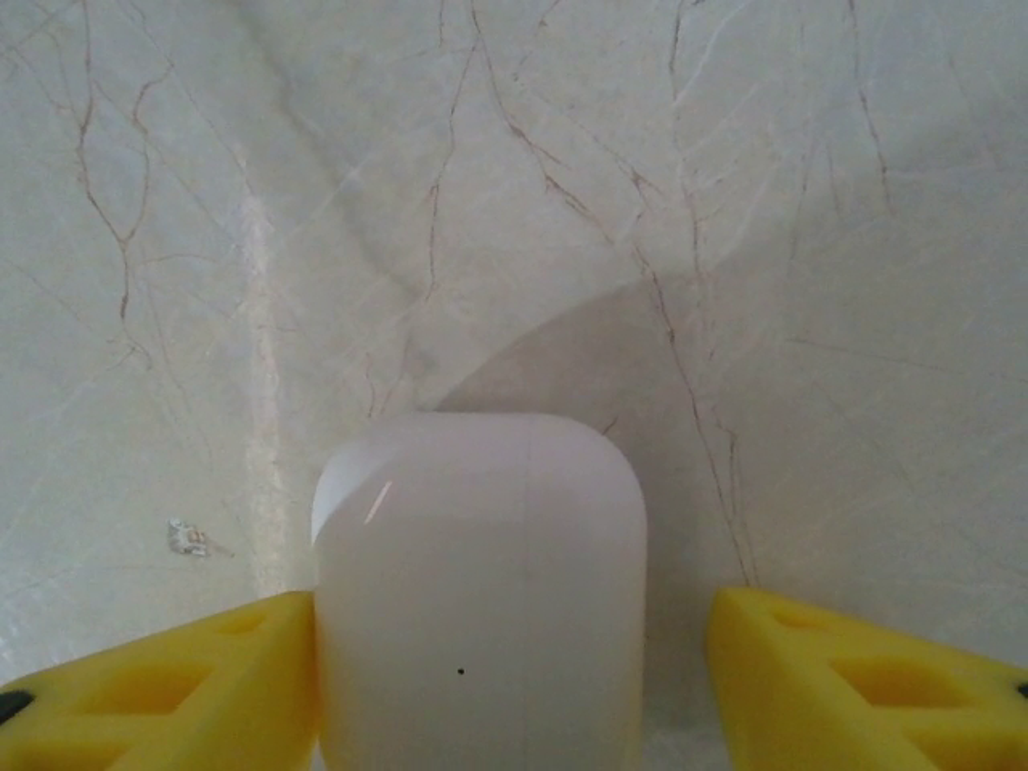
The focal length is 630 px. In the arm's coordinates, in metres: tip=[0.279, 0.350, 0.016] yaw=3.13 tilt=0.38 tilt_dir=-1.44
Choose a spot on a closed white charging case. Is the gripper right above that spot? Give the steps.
Closed white charging case: pixel (477, 587)
Going straight down, the gripper lands at: (516, 625)
Gap right in the picture ≈ -0.004 m
Gap up in the picture ≈ 0.012 m
Picture right, in the arm's axes = (cos(yaw), sin(yaw)) = (cos(3.13), sin(3.13)) = (-1.000, 0.012)
Picture up, in the arm's axes = (-sin(yaw), cos(yaw)) = (-0.012, -1.000)
Move = gap right × picture right + gap up × picture up = -0.004 × (-1.000, 0.012) + 0.012 × (-0.012, -1.000) = (0.004, -0.012) m
Target = tip + move = (0.279, 0.350) + (0.004, -0.012) = (0.283, 0.338) m
Distance to move = √(0.004² + (-0.012)²) = 0.013 m
Lined up (within 0.02 m)? 0.013 < 0.02, so yes
